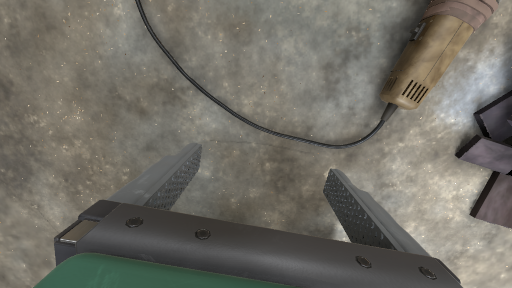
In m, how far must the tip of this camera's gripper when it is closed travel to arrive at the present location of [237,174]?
0.256

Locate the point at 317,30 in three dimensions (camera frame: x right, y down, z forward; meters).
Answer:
(0.104, -0.191, 0.357)

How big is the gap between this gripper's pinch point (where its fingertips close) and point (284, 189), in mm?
271

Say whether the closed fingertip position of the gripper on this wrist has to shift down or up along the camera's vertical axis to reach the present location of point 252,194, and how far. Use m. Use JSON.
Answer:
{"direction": "down", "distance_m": 0.085}

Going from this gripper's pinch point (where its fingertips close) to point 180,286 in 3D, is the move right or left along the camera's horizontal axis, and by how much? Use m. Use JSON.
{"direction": "left", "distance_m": 0.024}

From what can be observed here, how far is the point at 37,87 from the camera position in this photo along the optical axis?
0.395m

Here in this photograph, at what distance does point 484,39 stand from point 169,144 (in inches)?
22.99

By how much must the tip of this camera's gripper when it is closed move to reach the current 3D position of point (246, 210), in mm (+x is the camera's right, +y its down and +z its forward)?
(-27, 122, 272)

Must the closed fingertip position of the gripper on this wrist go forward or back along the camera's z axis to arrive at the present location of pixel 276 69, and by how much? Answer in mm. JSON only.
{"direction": "forward", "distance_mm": 191}

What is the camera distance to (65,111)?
1.334 ft

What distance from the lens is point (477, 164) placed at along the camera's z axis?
0.399m

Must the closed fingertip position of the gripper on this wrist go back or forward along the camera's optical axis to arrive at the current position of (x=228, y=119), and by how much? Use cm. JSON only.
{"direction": "forward", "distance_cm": 21.8}

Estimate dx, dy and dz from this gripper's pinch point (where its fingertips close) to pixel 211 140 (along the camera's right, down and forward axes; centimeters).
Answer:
(-9.4, -2.8, 23.0)

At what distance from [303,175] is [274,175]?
5.9 cm

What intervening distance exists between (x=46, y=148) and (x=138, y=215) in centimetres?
53.0

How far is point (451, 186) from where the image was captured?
16.85 inches

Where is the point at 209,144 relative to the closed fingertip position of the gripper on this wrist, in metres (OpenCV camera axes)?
(-0.099, -0.021, 0.233)

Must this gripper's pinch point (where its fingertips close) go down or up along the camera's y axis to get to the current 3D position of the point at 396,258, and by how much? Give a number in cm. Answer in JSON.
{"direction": "down", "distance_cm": 1.6}

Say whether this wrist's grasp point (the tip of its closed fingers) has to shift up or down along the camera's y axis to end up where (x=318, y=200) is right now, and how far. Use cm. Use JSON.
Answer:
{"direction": "down", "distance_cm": 9.7}

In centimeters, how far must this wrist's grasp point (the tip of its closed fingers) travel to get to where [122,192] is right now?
11.2
